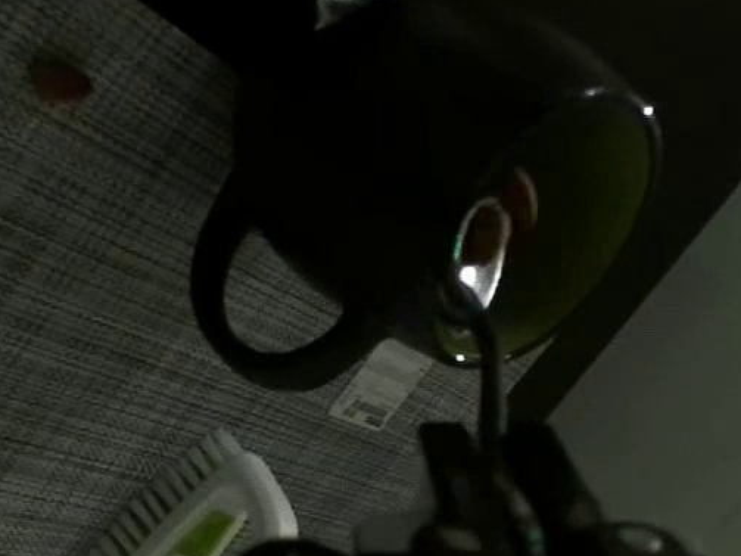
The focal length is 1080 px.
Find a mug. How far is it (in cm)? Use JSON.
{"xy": [438, 117], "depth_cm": 27.0}
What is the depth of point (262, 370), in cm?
30.8
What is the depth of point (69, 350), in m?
0.364
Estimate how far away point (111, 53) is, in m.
0.307
